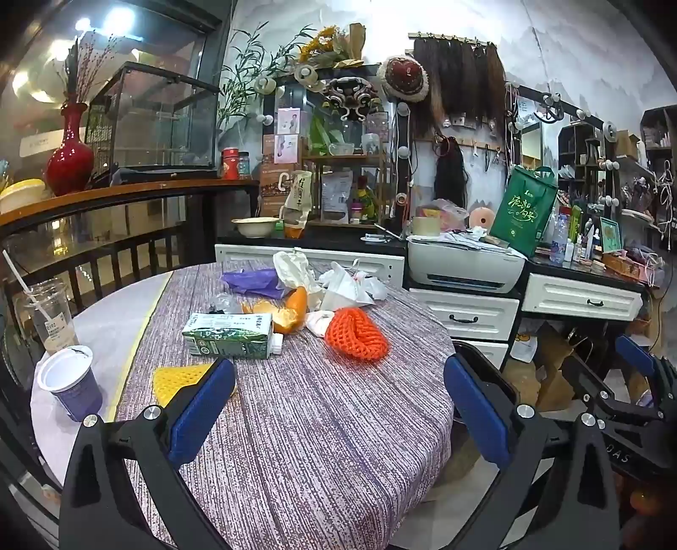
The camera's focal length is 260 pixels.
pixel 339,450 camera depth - 0.20 meters
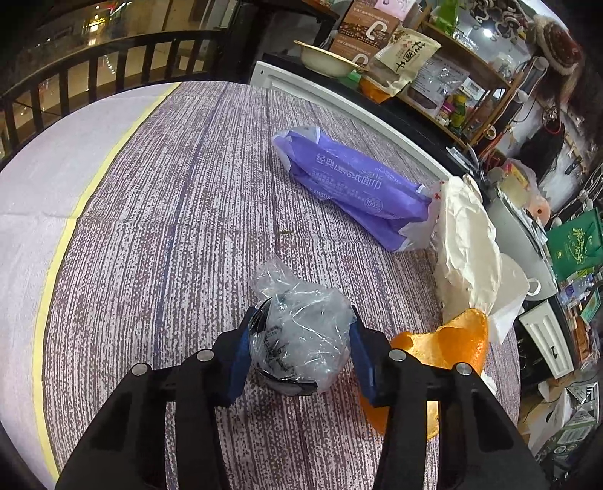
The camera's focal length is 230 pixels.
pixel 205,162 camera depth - 0.19 meters
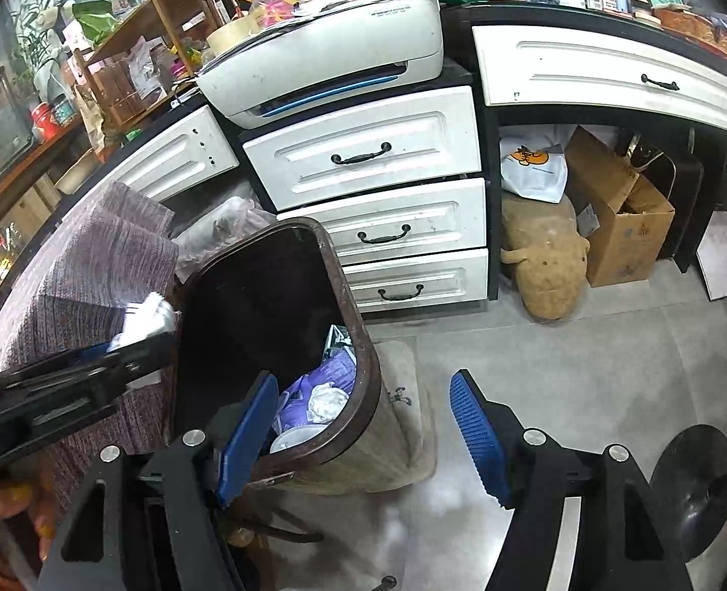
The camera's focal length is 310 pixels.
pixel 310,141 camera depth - 0.52 meters
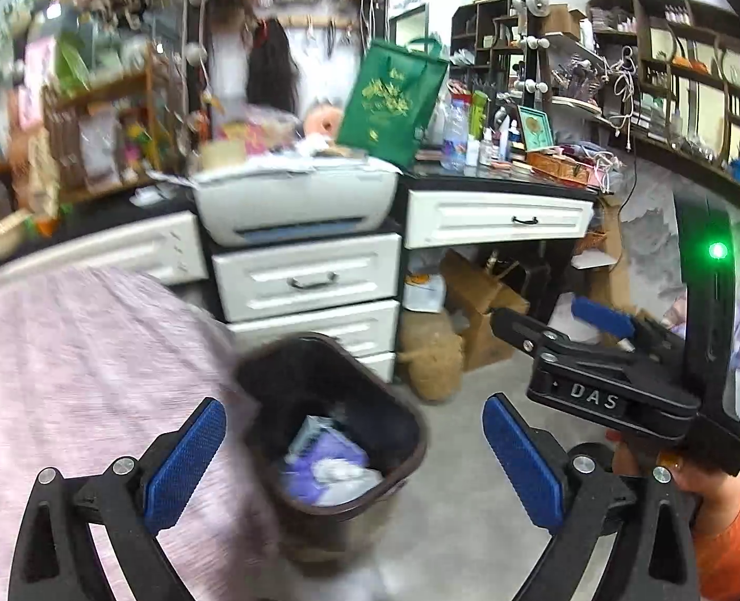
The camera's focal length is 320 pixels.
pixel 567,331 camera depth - 1.32 meters
